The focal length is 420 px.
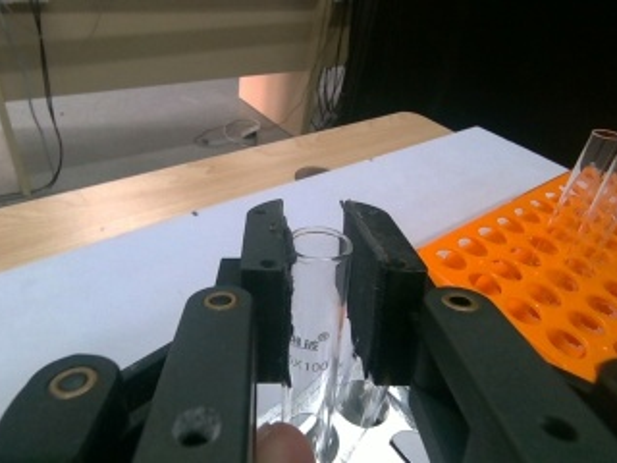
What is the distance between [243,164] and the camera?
1.406ft

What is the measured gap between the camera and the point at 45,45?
114.0 centimetres

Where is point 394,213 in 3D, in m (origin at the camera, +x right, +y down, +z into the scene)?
(0.072, -0.016, 0.364)

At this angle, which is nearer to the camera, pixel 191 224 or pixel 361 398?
pixel 361 398

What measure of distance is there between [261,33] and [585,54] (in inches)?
40.32

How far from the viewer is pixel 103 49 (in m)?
1.244

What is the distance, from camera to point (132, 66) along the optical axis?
1333 mm

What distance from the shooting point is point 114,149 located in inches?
65.70

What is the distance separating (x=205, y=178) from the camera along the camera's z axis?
15.68 inches

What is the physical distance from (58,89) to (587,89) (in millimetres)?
1423

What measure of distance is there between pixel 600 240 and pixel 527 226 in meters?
0.043

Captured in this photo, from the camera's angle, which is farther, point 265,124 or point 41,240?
point 265,124

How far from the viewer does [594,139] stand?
9.88 inches

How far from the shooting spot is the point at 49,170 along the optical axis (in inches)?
58.05

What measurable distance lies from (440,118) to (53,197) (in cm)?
119.6

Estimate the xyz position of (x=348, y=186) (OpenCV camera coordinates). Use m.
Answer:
(0.035, -0.041, 0.387)

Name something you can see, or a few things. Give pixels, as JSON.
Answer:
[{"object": "glass test tube", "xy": [313, 319]}]

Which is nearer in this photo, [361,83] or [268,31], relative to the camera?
[361,83]
